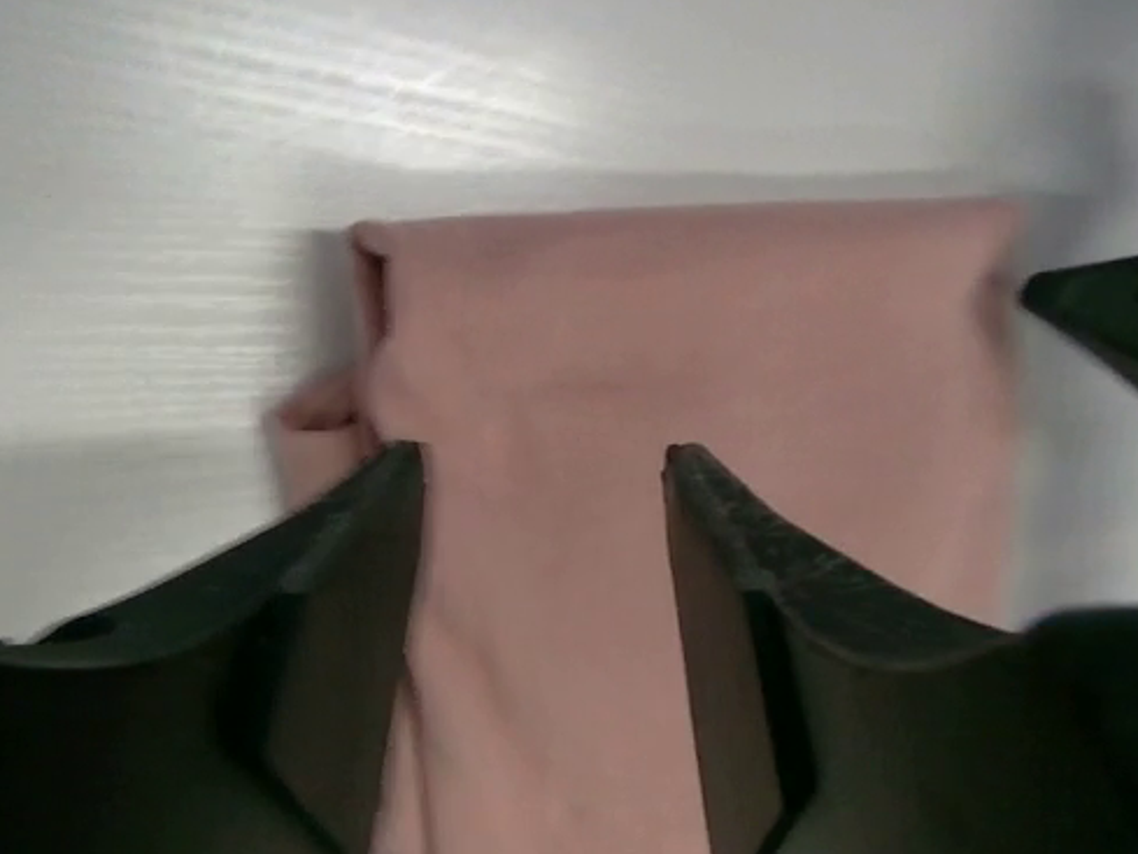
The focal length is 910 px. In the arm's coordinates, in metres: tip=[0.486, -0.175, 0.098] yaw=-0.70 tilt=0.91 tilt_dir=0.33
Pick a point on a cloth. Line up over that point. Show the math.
Cloth: at (690, 347)
Going straight down, the gripper lands at: (374, 391)
Gap right in the picture ≈ 0.095 m
Gap up in the picture ≈ 0.003 m
Picture right, in the arm's axes = (cos(yaw), sin(yaw)) = (cos(-0.70), sin(-0.70)) = (0.765, -0.644)
Picture up, in the arm's axes = (-sin(yaw), cos(yaw)) = (0.644, 0.765)
Move = gap right × picture right + gap up × picture up = 0.095 × (0.765, -0.644) + 0.003 × (0.644, 0.765) = (0.075, -0.059) m
New position = tip + move = (0.486, -0.175) + (0.075, -0.059) = (0.561, -0.234) m
Length of the move = √(0.075² + (-0.059)²) = 0.095 m
Lined up before moving (within 0.02 m)? 0.095 ≥ 0.02, so no
